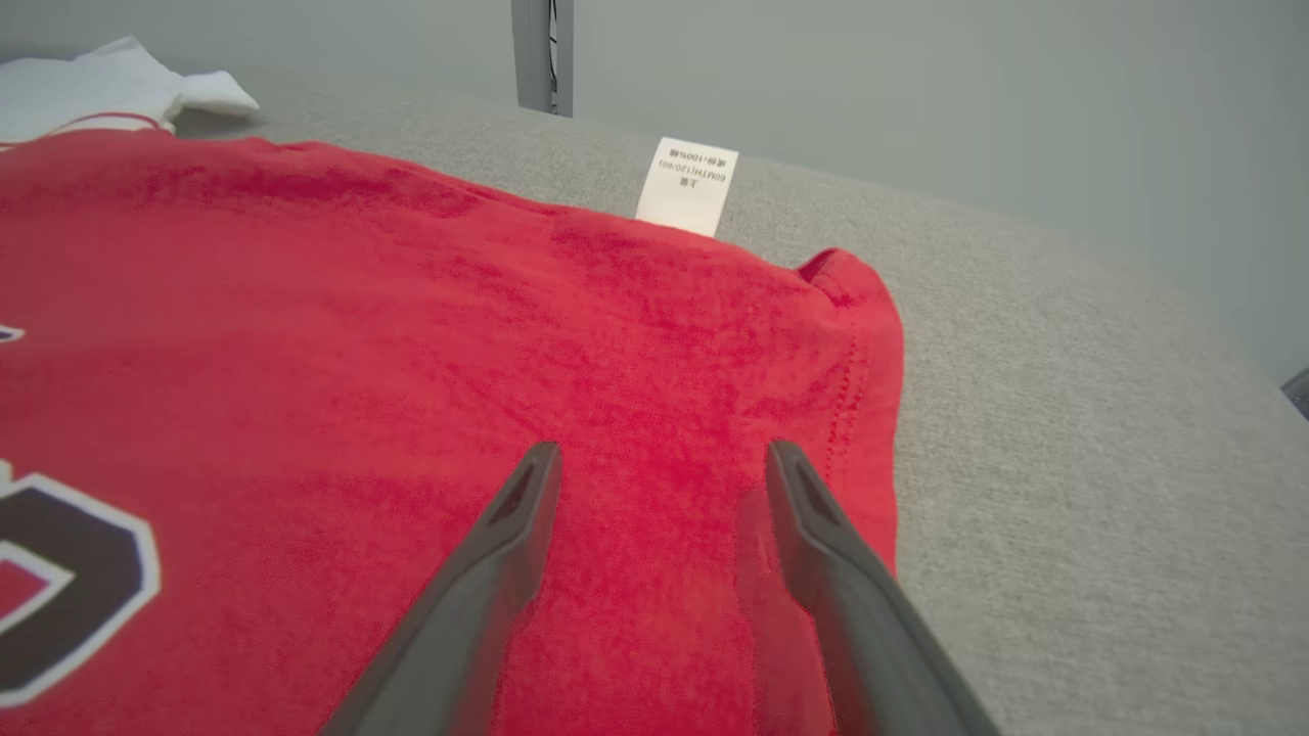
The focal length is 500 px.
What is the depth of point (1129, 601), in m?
0.121
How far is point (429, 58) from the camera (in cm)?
55.7
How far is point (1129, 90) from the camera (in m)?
0.446
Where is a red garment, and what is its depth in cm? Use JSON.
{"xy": [320, 323], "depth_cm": 13.0}
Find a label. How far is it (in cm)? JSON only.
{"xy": [688, 180], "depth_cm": 15.5}
